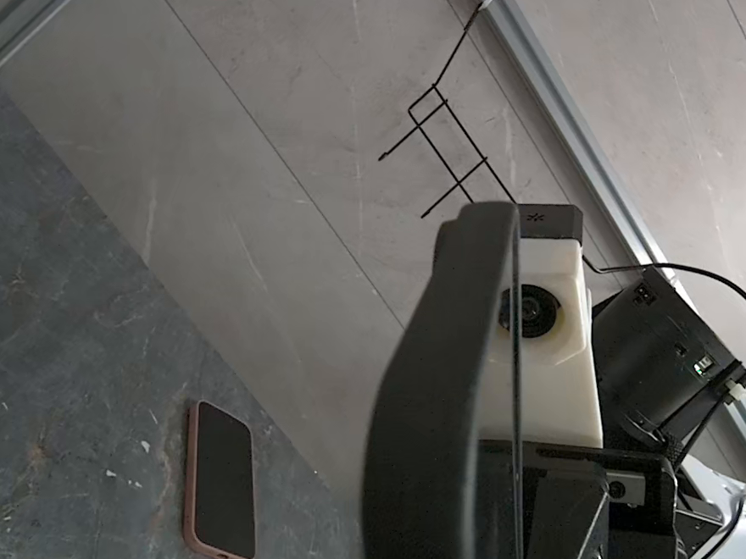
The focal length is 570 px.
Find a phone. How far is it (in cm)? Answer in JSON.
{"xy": [217, 532], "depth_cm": 49.5}
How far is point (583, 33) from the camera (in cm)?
63.2
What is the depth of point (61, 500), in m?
0.396
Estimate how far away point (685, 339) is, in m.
0.262
